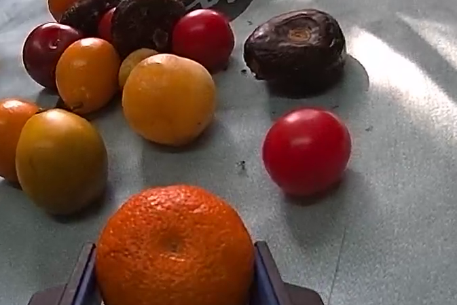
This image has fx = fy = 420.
Input: If this picture were rotated 180 degrees, would the rough-skinned mandarin at (175, 264) end up to the right or left of the red tomato at (306, 151)? Format: JSON
Output: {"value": "right"}
Input: If the rough-skinned mandarin at (175, 264) tows the dark wrinkled fruit at (294, 52) behind it, which way is the pair heading in the image, right or left? Format: JSON
Output: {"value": "left"}
Input: Sliding a ruler held flat across the picture from its top edge downward, which of the dark wrinkled fruit at (294, 52) or the red tomato at (306, 151) does the ruler reach first? Format: JSON
Output: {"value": "the dark wrinkled fruit"}
Input: Is the red tomato at (306, 151) closer to the image's left edge than to its right edge? Format: JSON
Output: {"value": "no"}
